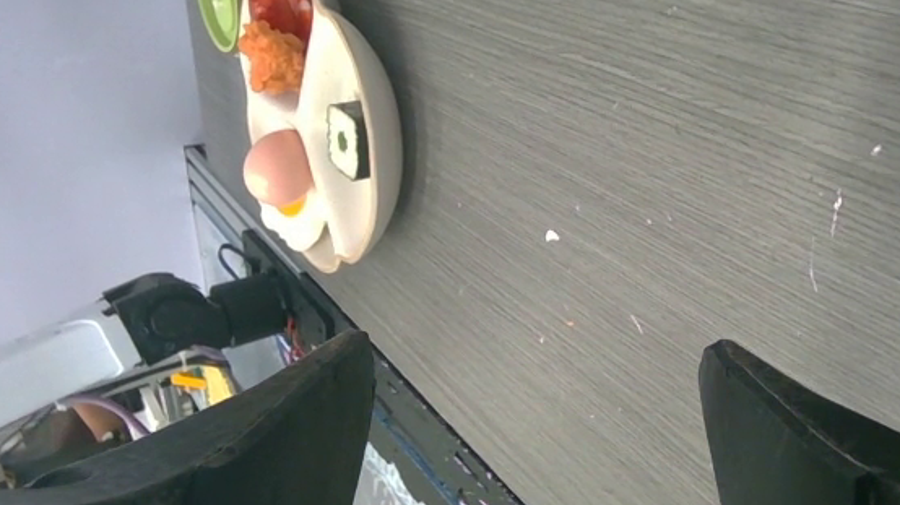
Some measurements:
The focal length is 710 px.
Width of the pink egg greater than 30 millimeters? Return a boolean. -> true
Need depth of the pink egg from the camera. In millimetres, please. Number only. -> 477
